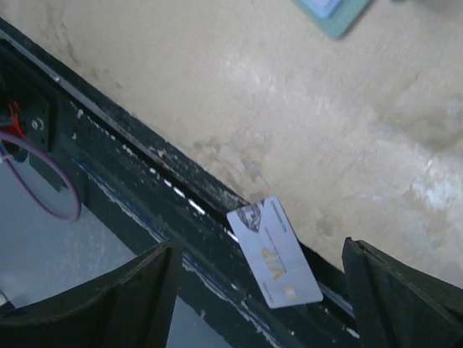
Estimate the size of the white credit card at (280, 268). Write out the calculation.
Physical span ≈ 8.6 cm
Edges: (251, 205), (297, 304)
Apparent span = sqrt((297 - 251)^2 + (304 - 205)^2) = 109 px
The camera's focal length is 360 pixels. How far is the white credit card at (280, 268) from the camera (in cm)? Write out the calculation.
Distance from the camera = focal length * physical span / apparent span = 360 * 8.6 / 109 = 28.4 cm
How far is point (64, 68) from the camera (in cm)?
36.9
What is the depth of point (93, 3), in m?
0.32
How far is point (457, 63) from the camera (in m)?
0.18
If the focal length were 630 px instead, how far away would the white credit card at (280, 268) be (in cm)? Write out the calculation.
Distance from the camera = focal length * physical span / apparent span = 630 * 8.6 / 109 = 49.7 cm
